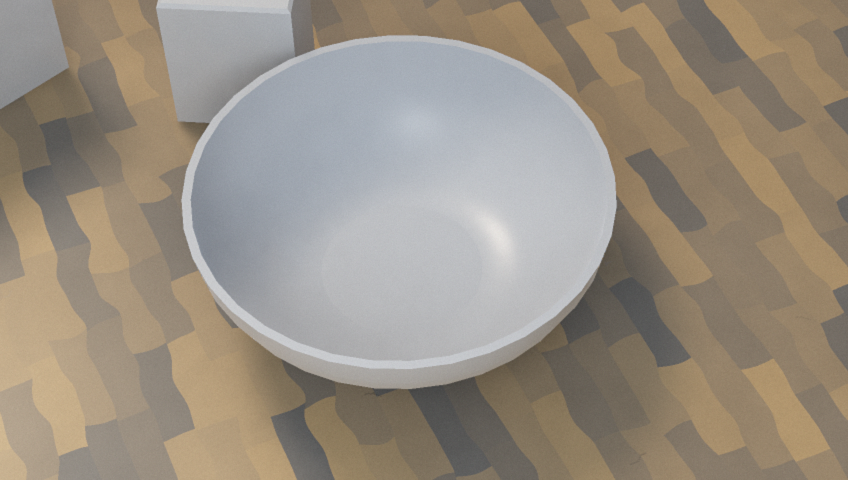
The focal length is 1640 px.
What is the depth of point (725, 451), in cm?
53.8
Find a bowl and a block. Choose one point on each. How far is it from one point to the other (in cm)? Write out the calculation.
Bowl: pixel (399, 210), depth ≈ 59.8 cm
Block: pixel (227, 47), depth ≈ 59.6 cm
Offset across the image ≈ 8.6 cm
Depth offset = 59.8 - 59.6 = 0.2 cm
Distance = √(offset across the image² + depth offset²) = √(8.6² + 0.2²) = 8.6 cm
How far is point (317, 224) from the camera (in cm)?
59.3
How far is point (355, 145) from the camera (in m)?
0.604
